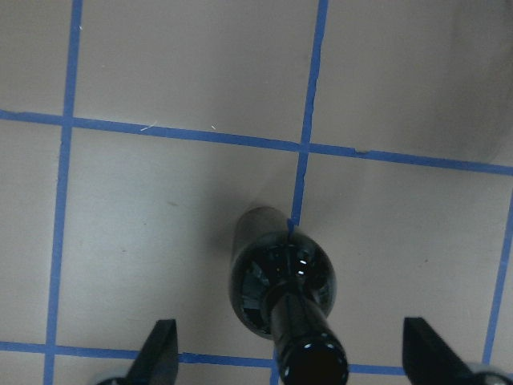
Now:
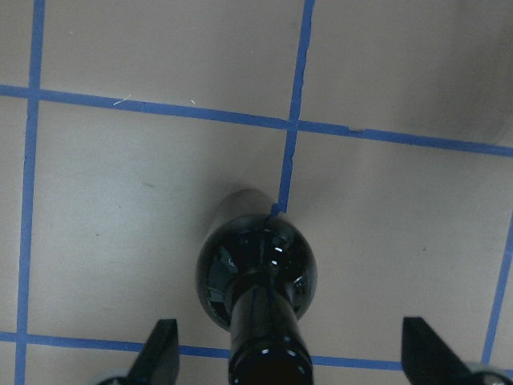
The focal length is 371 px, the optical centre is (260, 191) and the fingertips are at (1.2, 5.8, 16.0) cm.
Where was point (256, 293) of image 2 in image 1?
[289, 300]
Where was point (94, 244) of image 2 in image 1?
[120, 259]
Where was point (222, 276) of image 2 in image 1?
[255, 286]
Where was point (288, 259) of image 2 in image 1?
[312, 270]
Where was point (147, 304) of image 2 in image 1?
[170, 315]
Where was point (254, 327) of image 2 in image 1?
[294, 328]
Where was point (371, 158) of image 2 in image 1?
[376, 177]
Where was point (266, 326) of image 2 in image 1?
[304, 326]
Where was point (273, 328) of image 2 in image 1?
[310, 327]
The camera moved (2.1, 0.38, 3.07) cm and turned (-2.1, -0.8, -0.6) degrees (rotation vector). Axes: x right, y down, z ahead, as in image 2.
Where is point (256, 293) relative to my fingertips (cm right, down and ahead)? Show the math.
Match in image 1: (289, 300)
Lens distortion: small
Corrected for the turn = (289, 300) rotated by (2.1, 0.8, 0.6) degrees = (293, 286)
Parallax in x = 293 - 256 = 37 px
Pixels from centre = 293 - 260 = 33 px
Depth = (focal length * move right - pixels from centre * move ahead) / parallax = (371 * 2.1 - 33 * 3.07) / 37 = (779.1 - 101.31) / 37 = 677.79 / 37 = 18.3 cm
Right of the camera = (x - centre x) * depth / focal length = (256 - 260) * 18.3 / 371 = -0.2 cm
Down from the camera = (y - centre y) * depth / focal length = (293 - 191) * 18.3 / 371 = 5.0 cm
Offset = (right, down, depth) - fingertips = (-0.2, 5.0, 18.3) - (1.2, 5.8, 16.0) = (-1.4, -0.8, 2.3) cm
Between the fingers? no
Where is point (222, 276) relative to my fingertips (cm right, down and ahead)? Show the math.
Match in image 1: (255, 286)
Lens distortion: small
Corrected for the turn = (255, 286) rotated by (2.1, 0.8, 0.6) degrees = (259, 272)
Parallax in x = 259 - 222 = 37 px
Pixels from centre = 259 - 260 = -1 px
Depth = (focal length * move right - pixels from centre * move ahead) / parallax = (371 * 2.1 - (-1) * 3.07) / 37 = (779.1 - (-3.07)) / 37 = 782.17 / 37 = 21.1 cm
Right of the camera = (x - centre x) * depth / focal length = (222 - 260) * 21.1 / 371 = -2.2 cm
Down from the camera = (y - centre y) * depth / focal length = (276 - 191) * 21.1 / 371 = 4.8 cm
Offset = (right, down, depth) - fingertips = (-2.2, 4.8, 21.1) - (1.2, 5.8, 16.0) = (-3.4, -1.0, 5.1) cm
Between the fingers? no
